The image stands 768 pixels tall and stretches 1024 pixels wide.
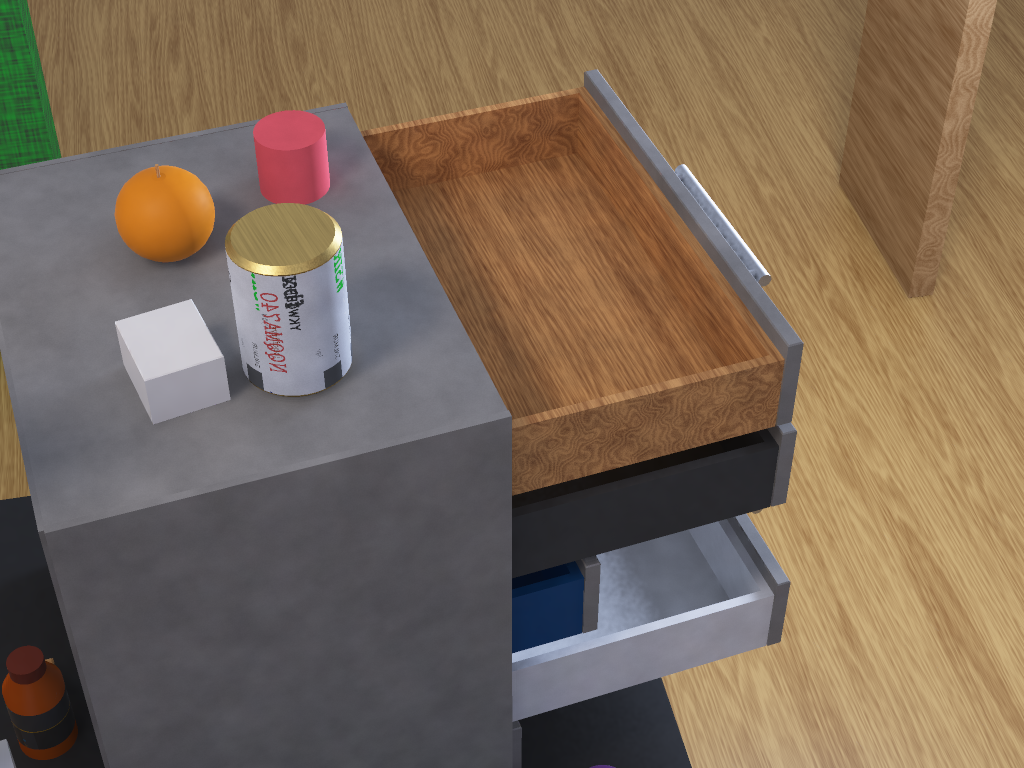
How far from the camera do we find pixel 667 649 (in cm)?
134.1

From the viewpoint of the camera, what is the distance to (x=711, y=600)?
142.0 cm

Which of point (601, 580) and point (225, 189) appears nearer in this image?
point (225, 189)

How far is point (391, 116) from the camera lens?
3.35 metres

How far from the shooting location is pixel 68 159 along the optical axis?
130.4cm

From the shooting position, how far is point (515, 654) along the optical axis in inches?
54.21

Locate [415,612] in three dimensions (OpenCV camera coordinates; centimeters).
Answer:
(-6.9, 16.2, 118.2)

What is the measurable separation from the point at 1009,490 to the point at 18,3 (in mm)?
1663

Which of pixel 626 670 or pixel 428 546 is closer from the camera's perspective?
pixel 428 546

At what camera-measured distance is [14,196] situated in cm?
126.9

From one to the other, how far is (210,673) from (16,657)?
29.5 centimetres

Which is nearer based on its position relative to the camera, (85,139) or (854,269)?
(854,269)

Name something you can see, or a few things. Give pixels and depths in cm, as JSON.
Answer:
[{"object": "cylinder", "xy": [292, 157], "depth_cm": 123.0}, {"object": "can", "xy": [290, 298], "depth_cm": 104.1}]

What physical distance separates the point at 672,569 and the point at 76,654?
552mm

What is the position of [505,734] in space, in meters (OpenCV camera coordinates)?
(-0.005, 0.277, 1.318)

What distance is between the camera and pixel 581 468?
116.2cm

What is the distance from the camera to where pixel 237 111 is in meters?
3.36

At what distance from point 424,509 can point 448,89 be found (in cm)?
240.7
